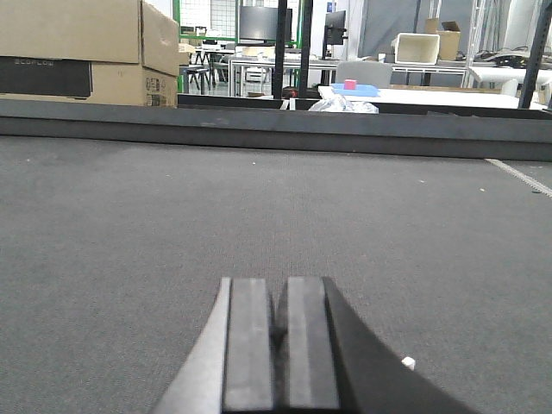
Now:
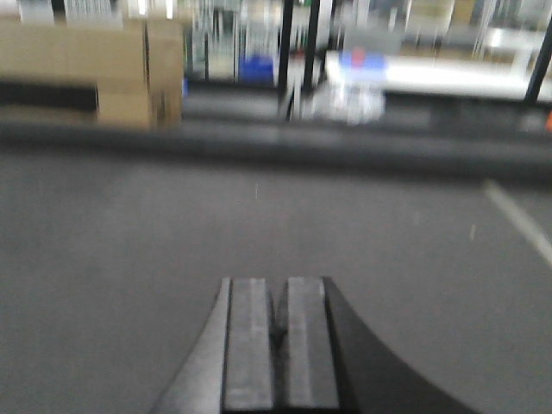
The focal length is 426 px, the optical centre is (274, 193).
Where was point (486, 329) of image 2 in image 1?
[509, 256]
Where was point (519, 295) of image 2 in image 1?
[539, 232]
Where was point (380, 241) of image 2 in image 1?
[386, 197]
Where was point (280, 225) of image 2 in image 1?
[279, 185]
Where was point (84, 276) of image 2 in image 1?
[66, 217]
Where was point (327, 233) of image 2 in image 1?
[329, 190]
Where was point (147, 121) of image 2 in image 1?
[141, 98]
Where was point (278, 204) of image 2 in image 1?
[276, 171]
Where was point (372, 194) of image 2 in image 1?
[373, 166]
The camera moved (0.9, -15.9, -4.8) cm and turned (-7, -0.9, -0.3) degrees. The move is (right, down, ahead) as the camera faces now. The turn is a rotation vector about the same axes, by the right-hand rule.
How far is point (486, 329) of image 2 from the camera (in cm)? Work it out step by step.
Match in image 1: (509, 256)
Lens distortion: small
Corrected for the turn = (509, 256) rotated by (7, 0.9, 0.3) degrees = (515, 205)
Parallax in y = 205 - 329 = -124 px
Pixels from centre = 205 - 193 = 12 px
Depth = (focal length * move down - pixels from centre * move ahead) / parallax = (426 * (-15.9) - 12 * (-4.8)) / (-124) = (-6773.4 - (-57.6)) / (-124) = -6715.8 / (-124) = 54.2 cm
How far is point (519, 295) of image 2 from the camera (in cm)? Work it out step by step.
Match in image 1: (539, 232)
Lens distortion: small
Corrected for the turn = (539, 232) rotated by (7, 0.9, 0.3) degrees = (547, 181)
Parallax in y = 181 - 295 = -114 px
Pixels from centre = 181 - 193 = -12 px
Depth = (focal length * move down - pixels from centre * move ahead) / parallax = (426 * (-15.9) - (-12) * (-4.8)) / (-114) = (-6773.4 - 57.6) / (-114) = -6831 / (-114) = 59.9 cm
